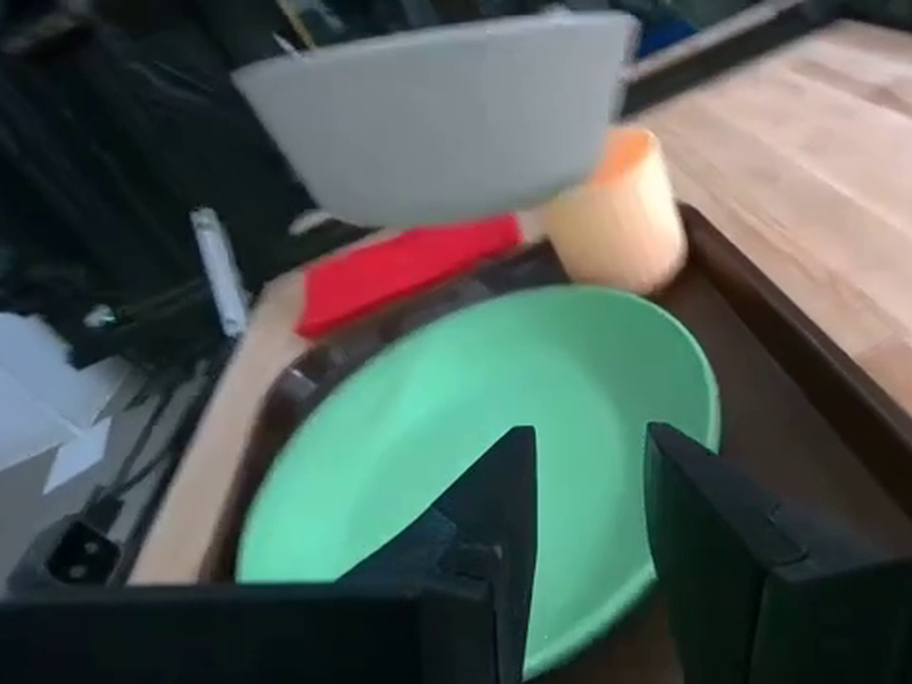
- If a marble started at the dark tray at <831, 447> and rolled straight toward the right edge of the photo, would it cross the photo's centre line?
- no
- If this picture were projected onto a translucent screen, which side would the dark tray at <831, 447> be on for someone watching from behind it: right or left?
- left
